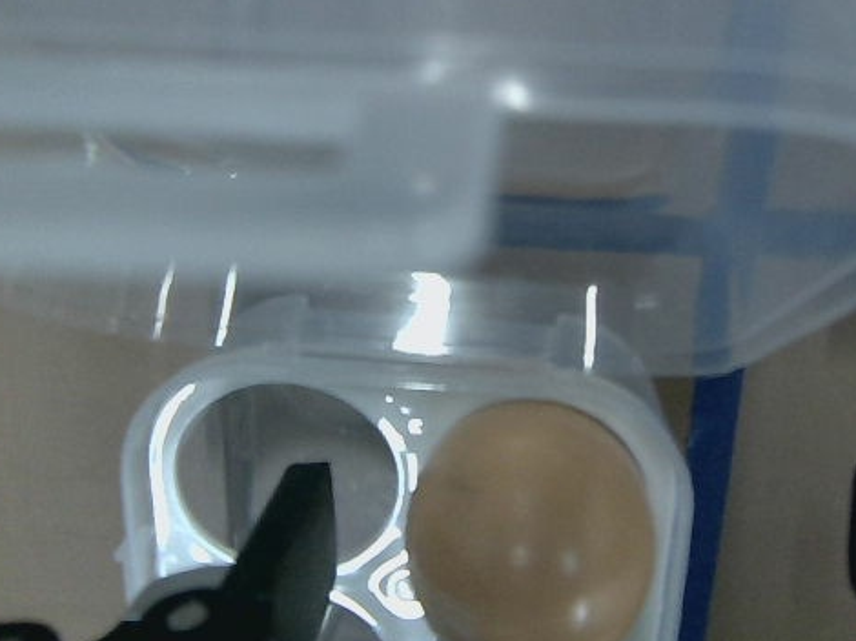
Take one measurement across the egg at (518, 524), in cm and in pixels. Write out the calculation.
Actual size ≈ 3.9 cm
Opposite edges: (408, 524), (652, 524)
Size in pixels = 652 - 408 = 244 px
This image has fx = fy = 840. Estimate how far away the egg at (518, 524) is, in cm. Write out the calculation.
Distance from the camera = focal length * actual size / size in pixels = 840 * 3.9 / 244 = 13.4 cm
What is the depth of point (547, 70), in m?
0.163
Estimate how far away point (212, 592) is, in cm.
10.8
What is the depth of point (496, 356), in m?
0.147
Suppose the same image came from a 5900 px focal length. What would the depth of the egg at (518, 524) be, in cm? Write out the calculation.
Distance from the camera = focal length * actual size / size in pixels = 5900 * 3.9 / 244 = 94.3 cm
